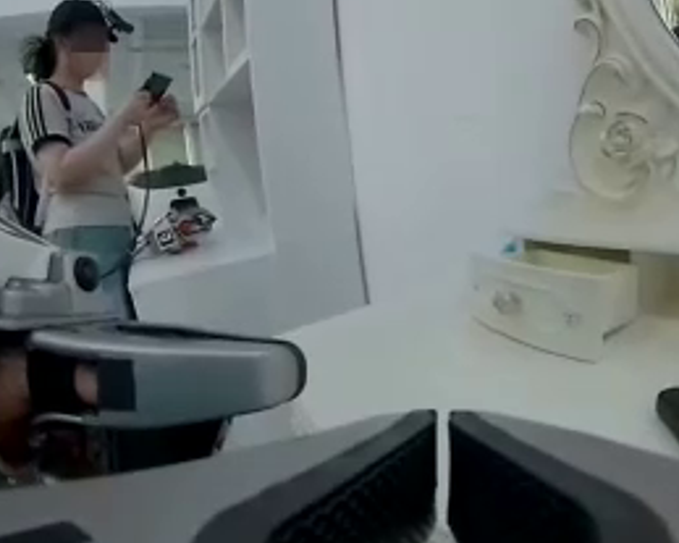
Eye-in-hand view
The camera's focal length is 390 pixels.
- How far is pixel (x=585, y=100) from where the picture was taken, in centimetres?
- 41 centimetres
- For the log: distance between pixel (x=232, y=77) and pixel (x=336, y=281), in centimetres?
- 66 centimetres
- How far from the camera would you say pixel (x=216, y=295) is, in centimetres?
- 101 centimetres
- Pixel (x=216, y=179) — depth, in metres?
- 1.57 metres
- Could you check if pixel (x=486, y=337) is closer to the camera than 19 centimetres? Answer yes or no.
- no
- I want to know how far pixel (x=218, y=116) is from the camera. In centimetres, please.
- 149 centimetres
